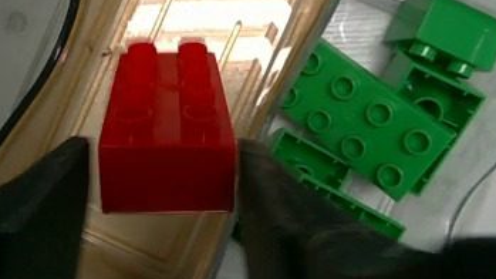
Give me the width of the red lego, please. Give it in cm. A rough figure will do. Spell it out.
Three centimetres
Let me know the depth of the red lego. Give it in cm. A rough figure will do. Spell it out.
Fourteen centimetres
